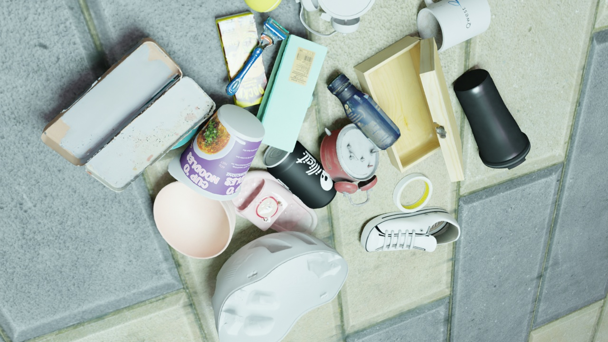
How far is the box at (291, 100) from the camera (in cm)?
73.2
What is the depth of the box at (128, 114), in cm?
65.6
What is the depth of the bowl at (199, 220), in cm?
78.3
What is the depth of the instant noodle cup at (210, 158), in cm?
71.0
